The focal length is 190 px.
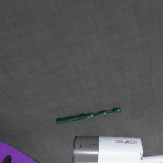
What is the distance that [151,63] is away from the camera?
0.130 meters

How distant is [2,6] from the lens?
12.5cm

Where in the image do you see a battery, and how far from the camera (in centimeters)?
[107, 154], 14.9 centimeters

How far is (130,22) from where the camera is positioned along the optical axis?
0.391 ft

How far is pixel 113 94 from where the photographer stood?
0.484ft

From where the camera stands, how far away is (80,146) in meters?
0.155
